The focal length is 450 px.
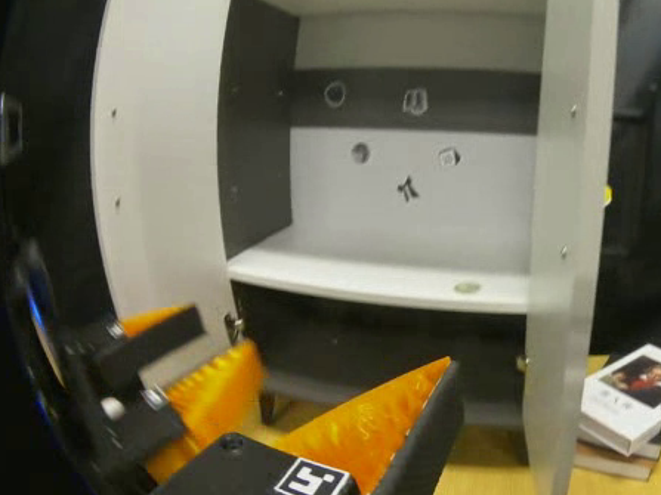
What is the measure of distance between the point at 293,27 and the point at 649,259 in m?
0.969

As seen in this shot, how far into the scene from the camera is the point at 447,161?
71.3 cm

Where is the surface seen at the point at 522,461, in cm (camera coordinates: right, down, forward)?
(25.1, 38.9, 57.8)

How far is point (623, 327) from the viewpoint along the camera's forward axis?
0.905 m

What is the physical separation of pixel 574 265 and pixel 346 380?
502 mm

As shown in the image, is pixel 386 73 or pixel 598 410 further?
pixel 386 73

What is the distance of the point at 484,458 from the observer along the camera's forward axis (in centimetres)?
60.7

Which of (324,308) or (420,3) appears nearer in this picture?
(420,3)

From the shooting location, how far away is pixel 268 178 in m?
0.804

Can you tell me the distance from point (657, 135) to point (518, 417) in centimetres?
73.4

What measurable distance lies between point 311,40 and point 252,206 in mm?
350

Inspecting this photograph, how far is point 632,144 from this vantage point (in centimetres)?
75.8

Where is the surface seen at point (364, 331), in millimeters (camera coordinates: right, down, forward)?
(55, 172, 813)

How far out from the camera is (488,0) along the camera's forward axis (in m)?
0.530

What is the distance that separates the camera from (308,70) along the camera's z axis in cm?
77.3

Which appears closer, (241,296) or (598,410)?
(598,410)

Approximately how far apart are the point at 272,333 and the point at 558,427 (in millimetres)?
608

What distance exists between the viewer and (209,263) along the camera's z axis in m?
0.652

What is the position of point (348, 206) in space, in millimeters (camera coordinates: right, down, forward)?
(32, -84, 818)

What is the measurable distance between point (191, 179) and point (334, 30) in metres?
0.397

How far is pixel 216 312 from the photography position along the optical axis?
66.5cm
